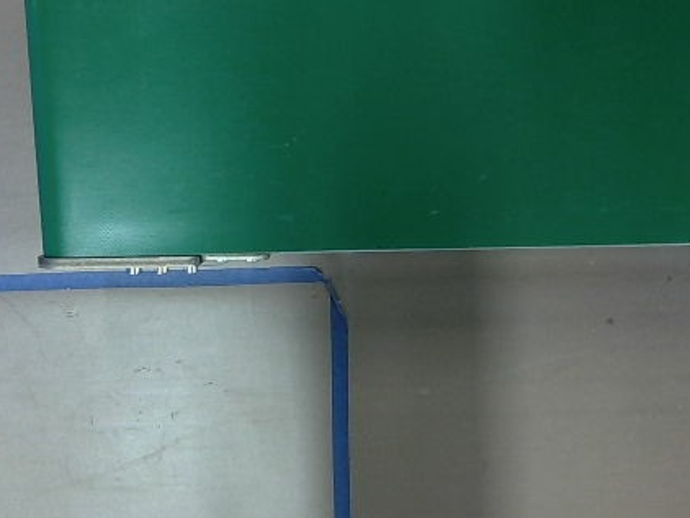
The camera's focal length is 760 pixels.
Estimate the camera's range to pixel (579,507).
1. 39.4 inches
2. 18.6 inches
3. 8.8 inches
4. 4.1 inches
2. 18.6 inches
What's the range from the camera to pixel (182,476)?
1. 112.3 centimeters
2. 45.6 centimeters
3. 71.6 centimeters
2. 45.6 centimeters
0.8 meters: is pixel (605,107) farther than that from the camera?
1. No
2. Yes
1. No
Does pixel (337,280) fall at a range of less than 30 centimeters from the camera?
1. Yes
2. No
2. No
